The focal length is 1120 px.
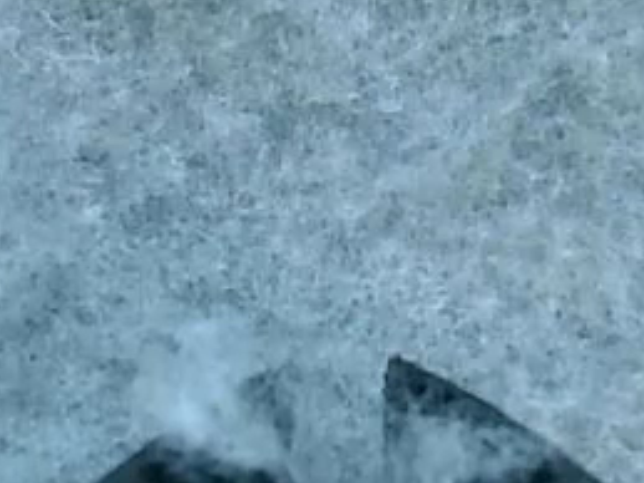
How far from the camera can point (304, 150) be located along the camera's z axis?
0.137 meters

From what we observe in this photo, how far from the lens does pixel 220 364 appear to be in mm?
136

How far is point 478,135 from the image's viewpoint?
0.439 ft

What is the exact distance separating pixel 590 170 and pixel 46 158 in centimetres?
6.7

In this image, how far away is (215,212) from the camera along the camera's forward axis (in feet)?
0.452

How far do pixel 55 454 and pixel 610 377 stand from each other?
0.221 ft

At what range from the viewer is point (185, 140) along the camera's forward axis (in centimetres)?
13.9

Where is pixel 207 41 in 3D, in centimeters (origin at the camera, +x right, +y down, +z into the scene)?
(-1.4, -2.5, 13.9)

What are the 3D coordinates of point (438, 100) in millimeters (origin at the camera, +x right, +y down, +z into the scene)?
(14, -17, 135)

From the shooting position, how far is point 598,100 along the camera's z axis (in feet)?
0.433

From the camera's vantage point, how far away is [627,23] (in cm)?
13.2

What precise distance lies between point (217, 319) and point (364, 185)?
2.4 cm

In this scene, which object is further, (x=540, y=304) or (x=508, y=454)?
(x=540, y=304)

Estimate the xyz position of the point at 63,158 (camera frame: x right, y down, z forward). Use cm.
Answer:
(-3.2, -1.0, 14.1)

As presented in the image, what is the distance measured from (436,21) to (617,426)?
0.053m

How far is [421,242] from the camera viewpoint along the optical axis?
0.134m

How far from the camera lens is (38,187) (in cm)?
14.1

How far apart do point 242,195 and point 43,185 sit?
0.082 feet
